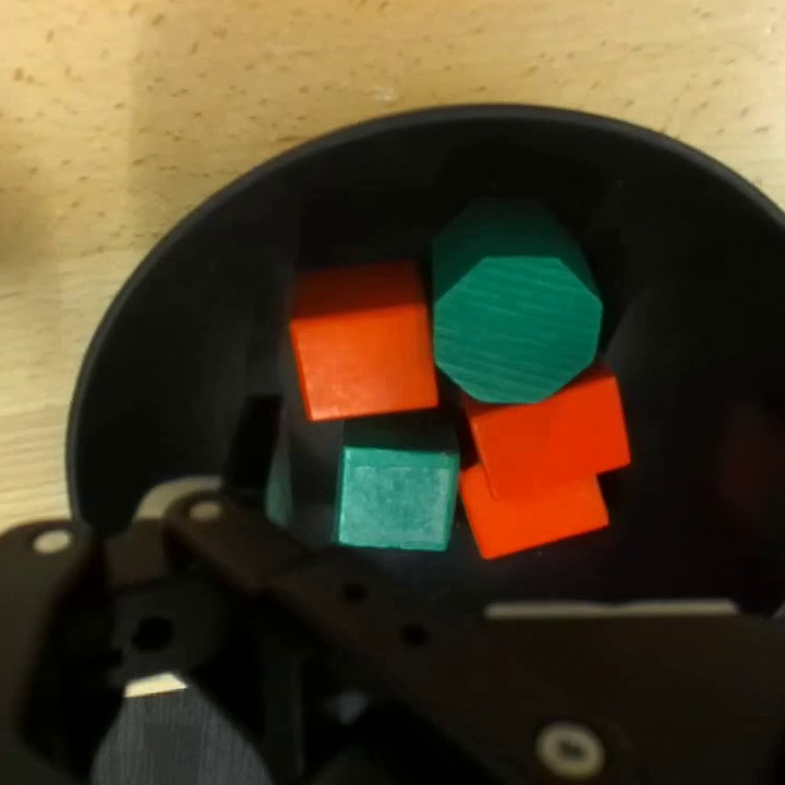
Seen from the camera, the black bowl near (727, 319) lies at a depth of 186 mm.
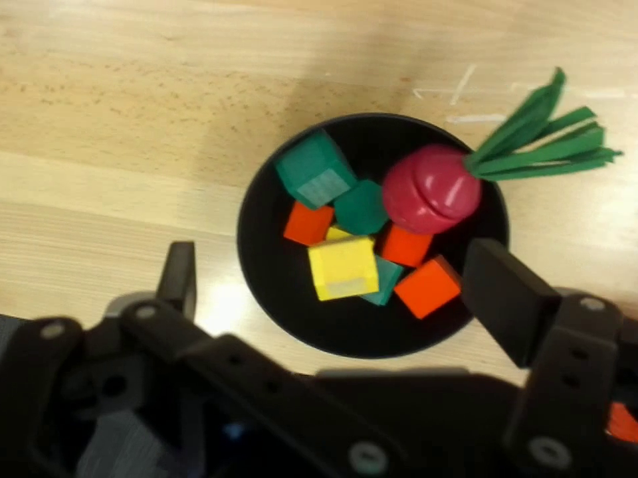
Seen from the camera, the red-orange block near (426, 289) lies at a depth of 335 mm.
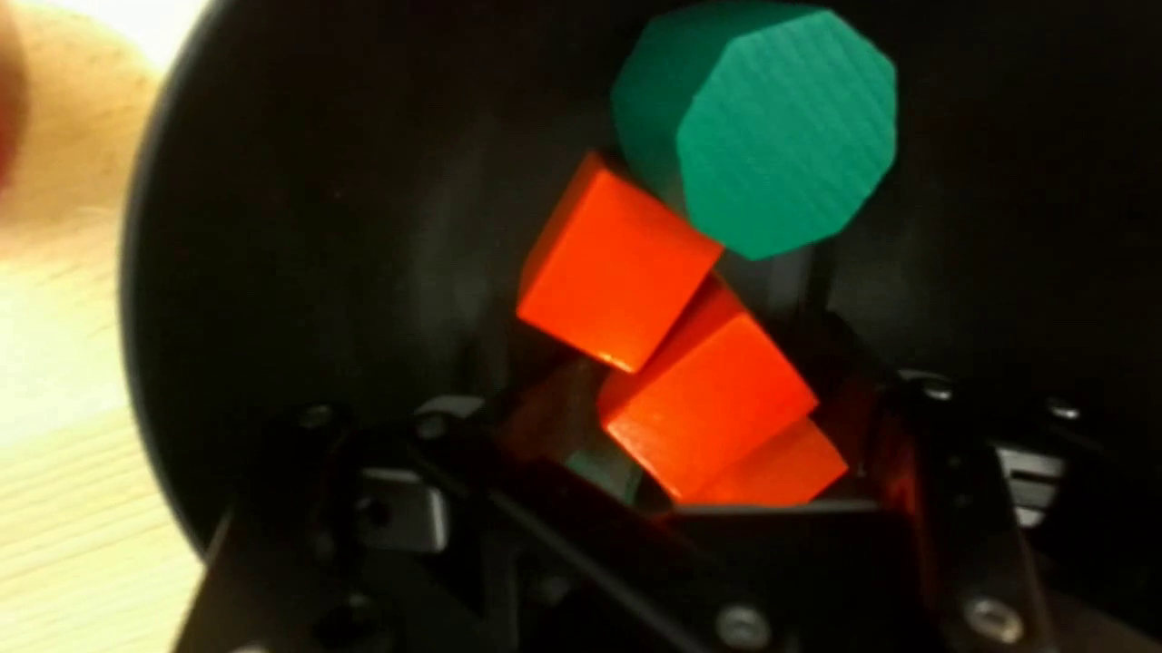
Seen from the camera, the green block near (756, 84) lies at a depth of 97 mm.
